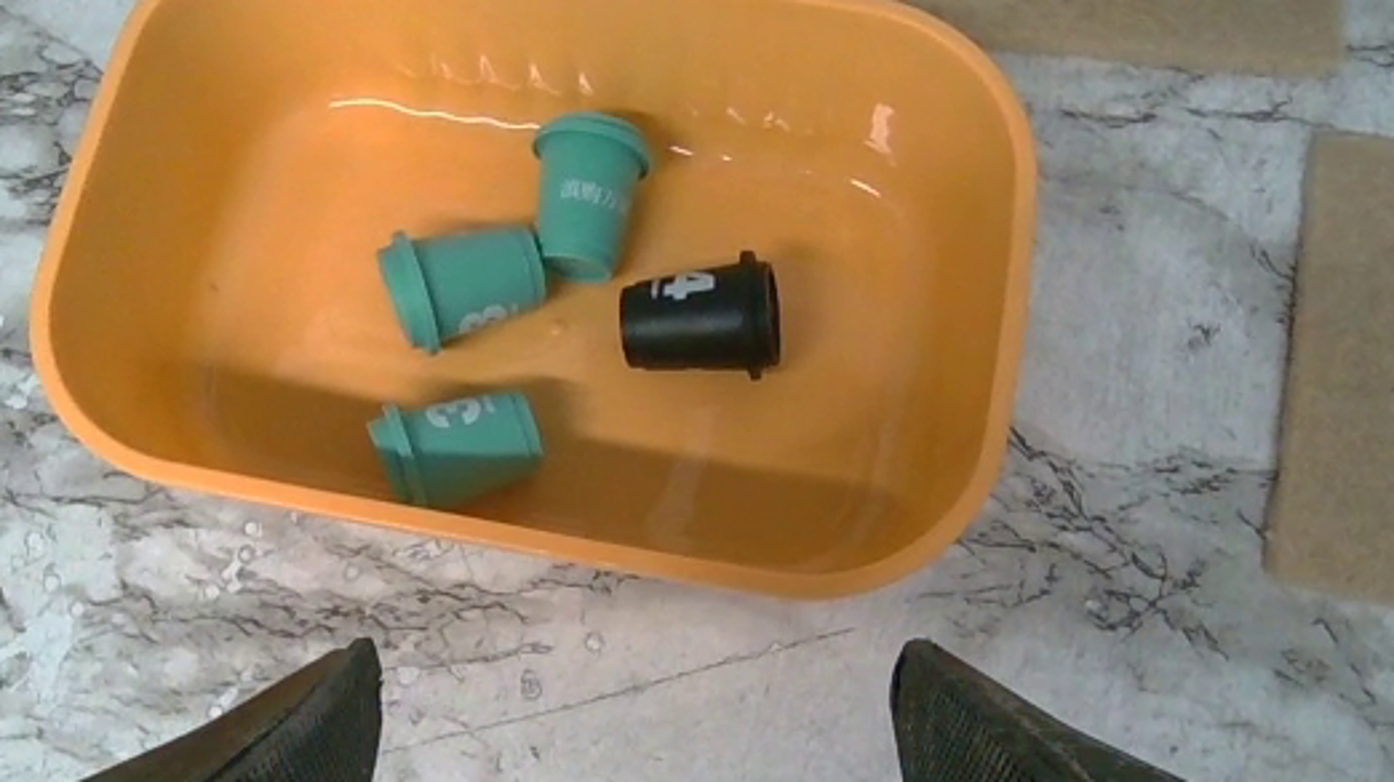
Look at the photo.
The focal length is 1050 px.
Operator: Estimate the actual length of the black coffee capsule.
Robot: Approximately 4.5cm.
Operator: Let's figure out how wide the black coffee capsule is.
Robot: 2.7cm or so.
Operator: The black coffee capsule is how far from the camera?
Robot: 29.2cm or so.
